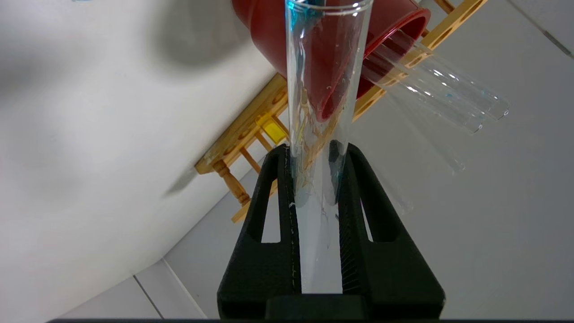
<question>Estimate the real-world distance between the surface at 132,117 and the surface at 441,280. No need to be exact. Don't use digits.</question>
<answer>Twenty inches.</answer>
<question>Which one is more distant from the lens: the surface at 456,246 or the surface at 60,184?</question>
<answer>The surface at 456,246.</answer>
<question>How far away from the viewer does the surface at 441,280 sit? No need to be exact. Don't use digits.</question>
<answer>Nineteen inches.</answer>
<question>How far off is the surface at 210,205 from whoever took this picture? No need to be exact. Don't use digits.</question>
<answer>Twenty-three inches.</answer>
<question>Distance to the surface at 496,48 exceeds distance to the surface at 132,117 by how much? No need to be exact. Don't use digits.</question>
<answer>Eight inches.</answer>
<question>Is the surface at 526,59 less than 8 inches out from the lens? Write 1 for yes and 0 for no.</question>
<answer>0</answer>
